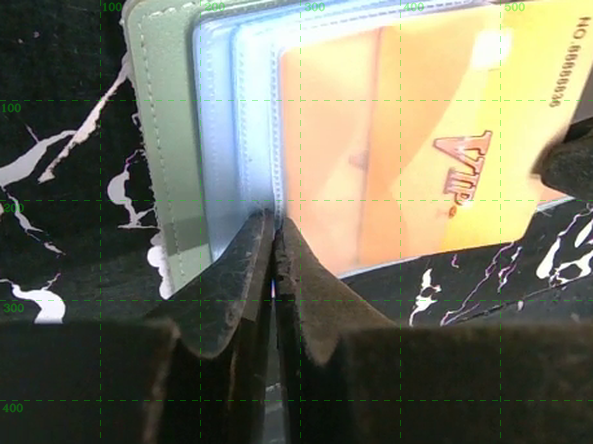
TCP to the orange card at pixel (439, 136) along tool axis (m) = 0.012
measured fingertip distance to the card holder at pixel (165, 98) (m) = 0.049
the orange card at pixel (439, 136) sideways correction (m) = right 0.043
